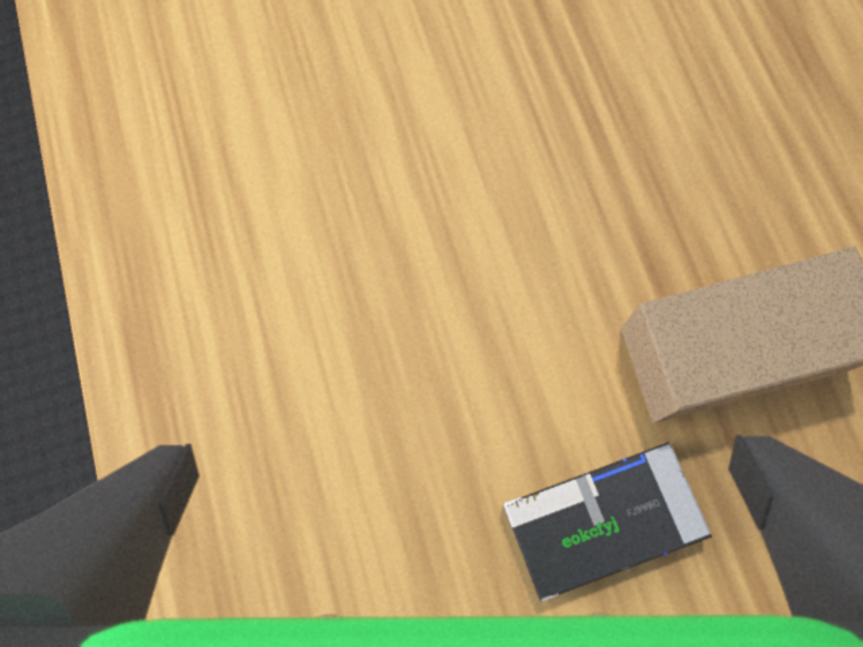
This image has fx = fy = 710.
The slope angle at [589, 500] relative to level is 0 degrees.
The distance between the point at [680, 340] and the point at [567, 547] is 3 inches.
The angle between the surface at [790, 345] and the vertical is 90 degrees.
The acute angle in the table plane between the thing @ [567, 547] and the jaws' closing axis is 19 degrees.
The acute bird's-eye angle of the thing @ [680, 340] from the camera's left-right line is 14 degrees.
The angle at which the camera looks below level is 75 degrees.
